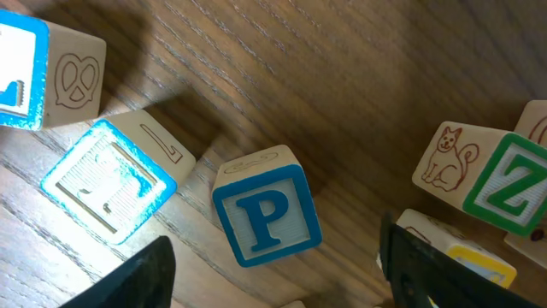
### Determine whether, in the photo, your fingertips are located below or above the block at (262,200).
In the photo, the fingertips are below the block at (262,200).

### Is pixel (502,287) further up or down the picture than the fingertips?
In the picture, pixel (502,287) appears further down.

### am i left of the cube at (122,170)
Nope

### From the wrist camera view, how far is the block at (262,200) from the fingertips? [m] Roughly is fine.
The block at (262,200) is 0.02 meters away.

